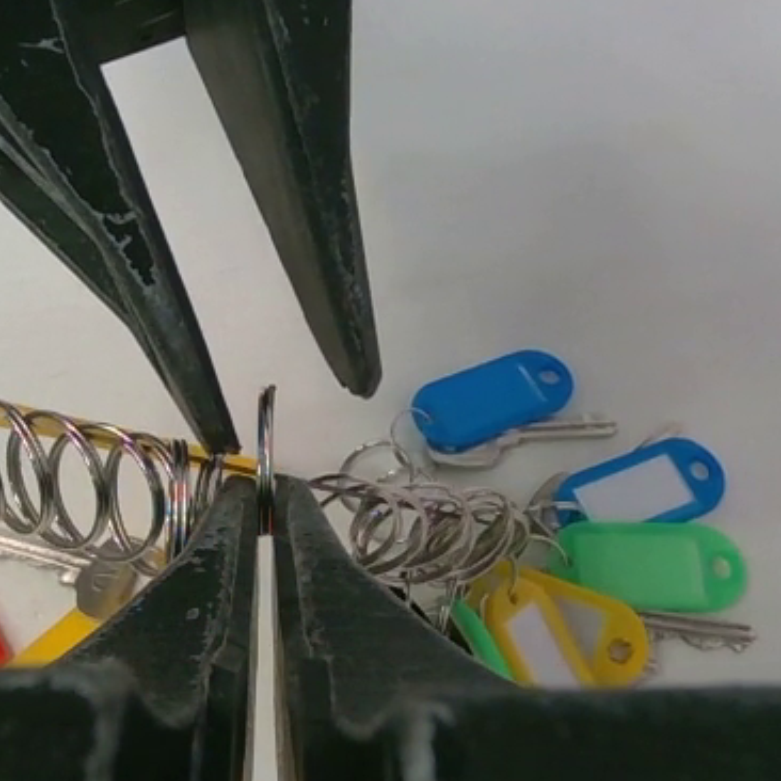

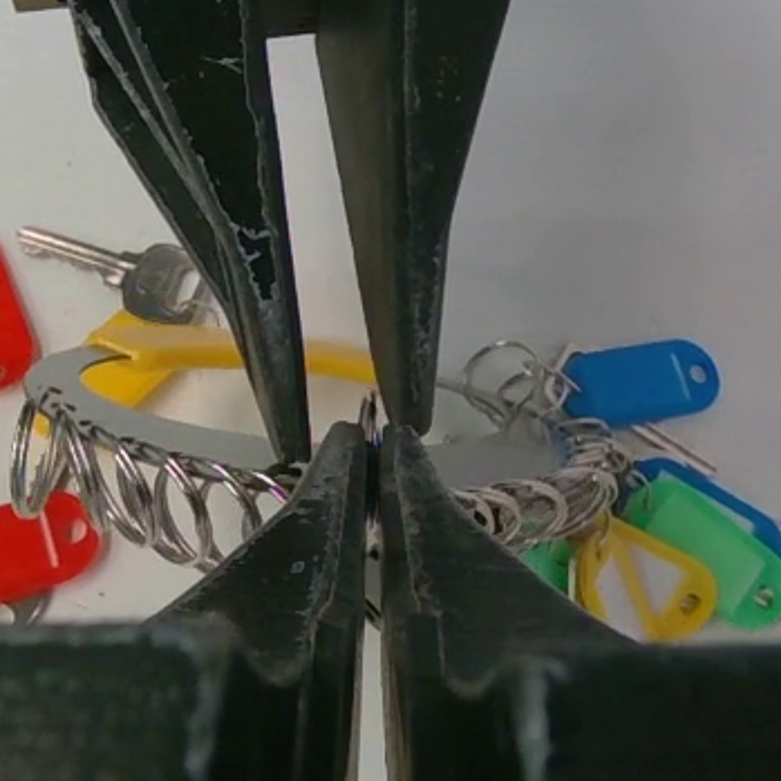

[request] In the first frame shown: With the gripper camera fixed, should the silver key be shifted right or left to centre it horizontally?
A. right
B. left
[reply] B. left
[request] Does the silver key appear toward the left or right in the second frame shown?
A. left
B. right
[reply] A. left
